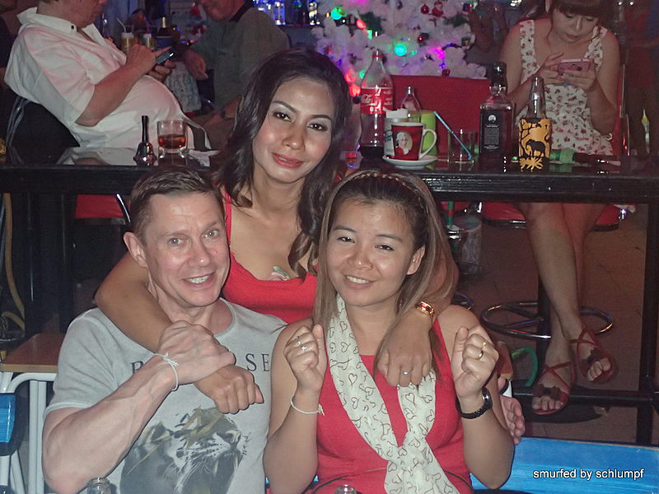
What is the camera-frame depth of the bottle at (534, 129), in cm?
275.5
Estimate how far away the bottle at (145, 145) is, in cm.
281.0
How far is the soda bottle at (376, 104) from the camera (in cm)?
298.0
